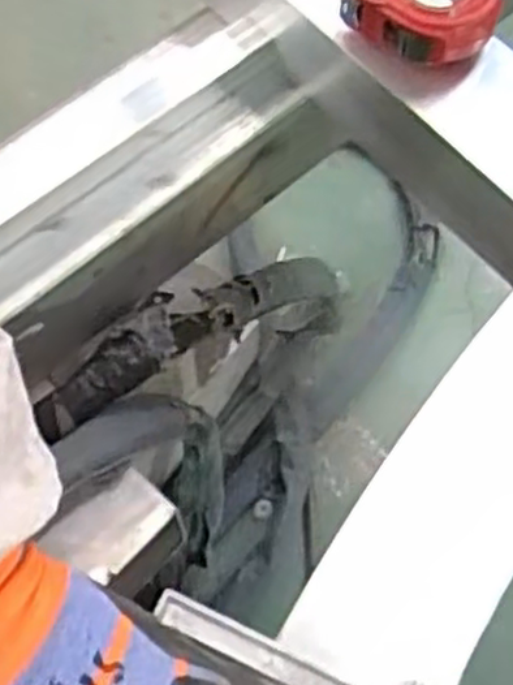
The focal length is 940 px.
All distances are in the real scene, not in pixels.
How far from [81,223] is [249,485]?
493 mm

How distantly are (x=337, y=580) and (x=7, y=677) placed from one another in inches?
5.27

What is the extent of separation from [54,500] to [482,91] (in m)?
0.30

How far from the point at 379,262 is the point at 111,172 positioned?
2.029 feet

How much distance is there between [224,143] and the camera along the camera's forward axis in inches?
21.48

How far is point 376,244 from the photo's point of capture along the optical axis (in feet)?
3.64

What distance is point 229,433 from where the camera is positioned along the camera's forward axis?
973 millimetres

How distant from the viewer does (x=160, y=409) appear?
24.19 inches

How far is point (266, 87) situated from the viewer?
57.9 cm

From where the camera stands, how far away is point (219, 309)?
2.060 ft

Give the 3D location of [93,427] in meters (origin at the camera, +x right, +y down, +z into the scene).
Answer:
(-0.100, 0.051, 0.580)

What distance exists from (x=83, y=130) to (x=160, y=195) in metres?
0.10

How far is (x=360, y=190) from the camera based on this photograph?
1075mm

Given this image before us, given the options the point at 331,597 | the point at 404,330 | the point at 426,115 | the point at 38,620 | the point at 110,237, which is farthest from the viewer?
the point at 404,330

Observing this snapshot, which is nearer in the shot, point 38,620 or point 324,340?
point 38,620

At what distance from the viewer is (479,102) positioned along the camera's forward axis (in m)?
0.48

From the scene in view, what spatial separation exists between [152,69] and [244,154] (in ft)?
0.26

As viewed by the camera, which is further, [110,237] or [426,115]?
[110,237]

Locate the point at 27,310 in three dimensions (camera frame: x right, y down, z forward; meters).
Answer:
(-0.129, -0.019, 0.533)

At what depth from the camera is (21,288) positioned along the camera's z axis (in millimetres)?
529

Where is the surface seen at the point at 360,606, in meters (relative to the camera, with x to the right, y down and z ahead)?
(0.042, 0.107, 0.394)

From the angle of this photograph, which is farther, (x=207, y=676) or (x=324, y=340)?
(x=324, y=340)

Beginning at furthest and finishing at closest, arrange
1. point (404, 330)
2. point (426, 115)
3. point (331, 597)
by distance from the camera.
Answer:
1. point (404, 330)
2. point (426, 115)
3. point (331, 597)
